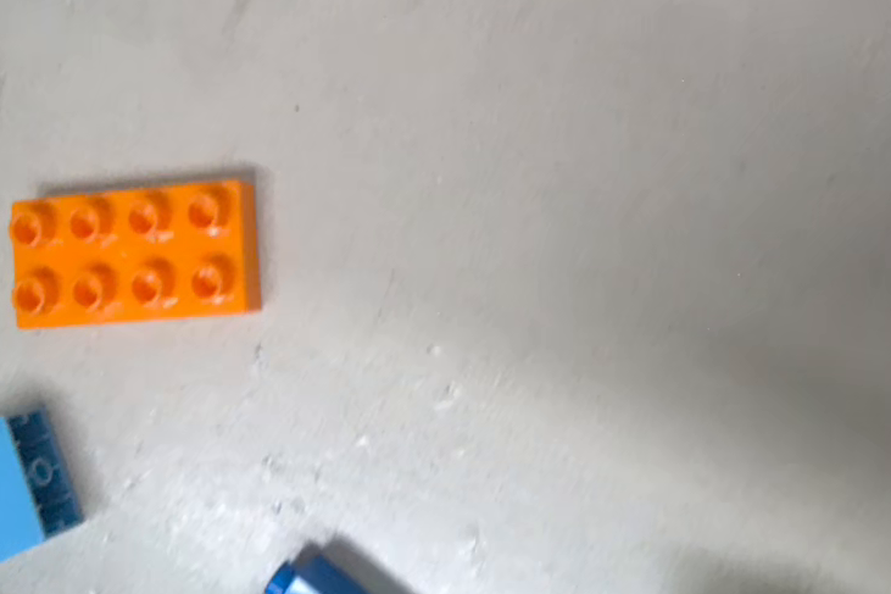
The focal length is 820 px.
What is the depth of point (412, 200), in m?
0.210
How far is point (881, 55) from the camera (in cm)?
19.3
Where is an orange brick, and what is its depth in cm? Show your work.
Location: (133, 255)
Opposite edges: (127, 191), (140, 320)
Span in the image = sqrt((140 - 127)^2 + (320 - 191)^2) = 130 px
Real span ≈ 3.1 cm
Depth = focal length * real span / span in the image = 820 * 3.1 / 130 = 19.6 cm
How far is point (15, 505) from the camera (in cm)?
20.7
